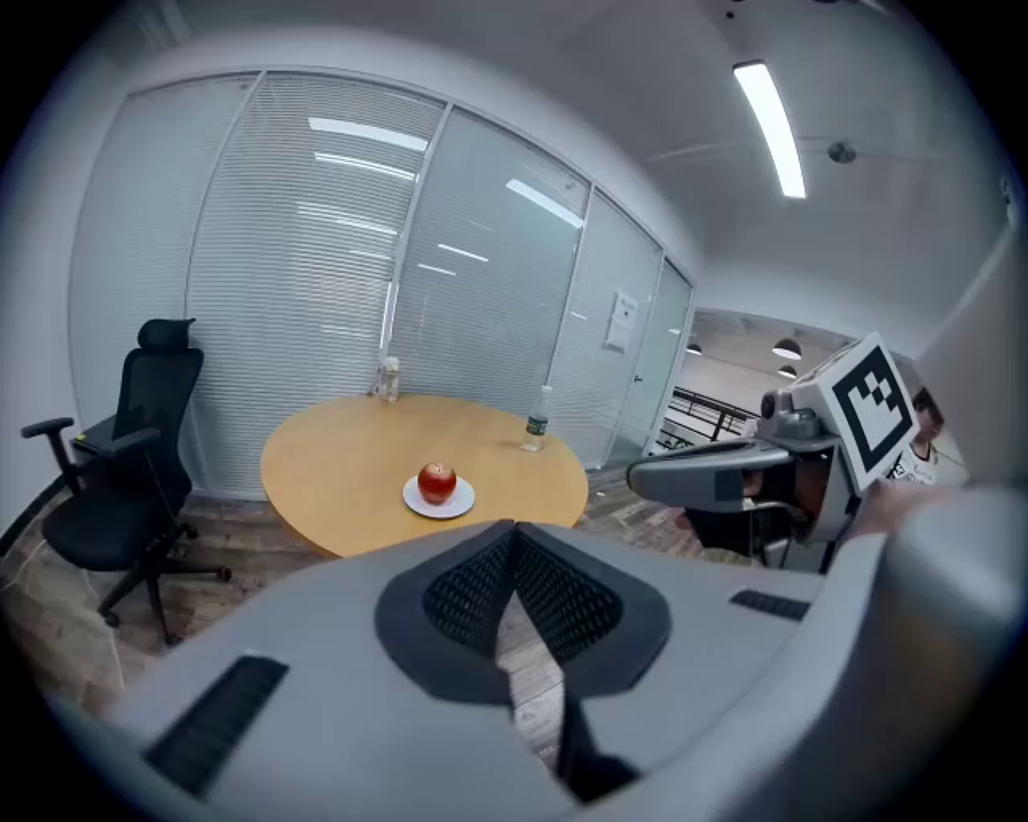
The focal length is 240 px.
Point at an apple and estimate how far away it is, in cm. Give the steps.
Location: (437, 480)
Edge pixels: (428, 503), (442, 466)
Size in the image = √((442 − 428)² + (503 − 466)²) = 40 px
True size ≈ 7.7 cm
Depth = focal length × true size ÷ size in the image = 240 × 7.7 ÷ 40 = 46.2 cm
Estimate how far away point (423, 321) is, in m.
1.171
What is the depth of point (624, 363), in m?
2.225
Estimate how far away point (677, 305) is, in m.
2.558
